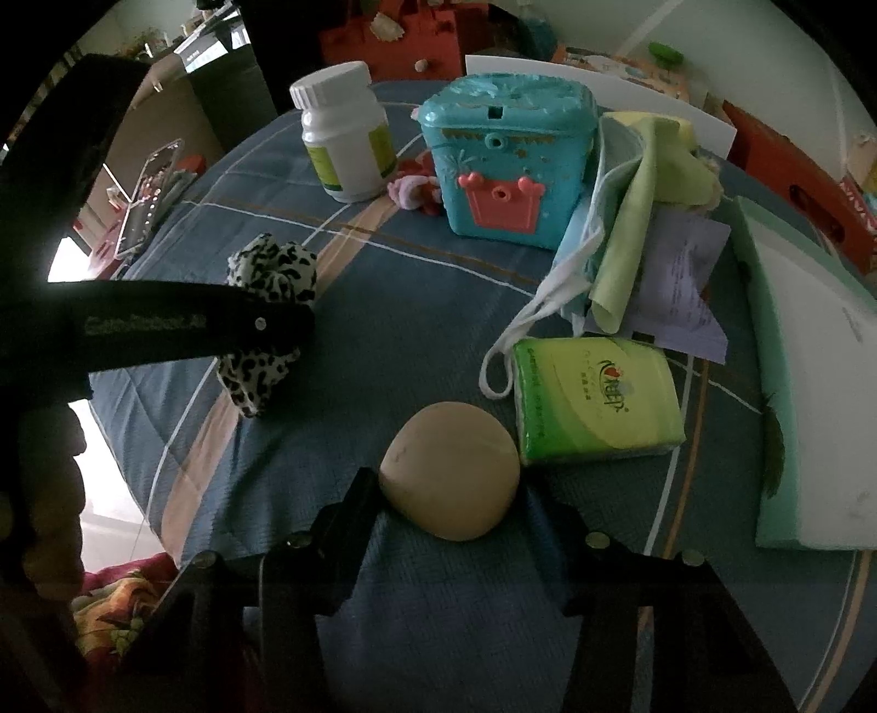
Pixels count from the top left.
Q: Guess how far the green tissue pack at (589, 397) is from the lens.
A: 10.5 centimetres.
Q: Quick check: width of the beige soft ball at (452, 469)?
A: 4.5 centimetres.
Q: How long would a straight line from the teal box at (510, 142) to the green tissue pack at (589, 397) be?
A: 10.5 centimetres.
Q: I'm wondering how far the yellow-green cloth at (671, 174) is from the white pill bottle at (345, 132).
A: 18.9 centimetres.
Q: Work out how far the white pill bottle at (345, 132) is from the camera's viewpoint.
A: 15.2 centimetres.
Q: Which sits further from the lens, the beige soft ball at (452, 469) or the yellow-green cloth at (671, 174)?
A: The yellow-green cloth.
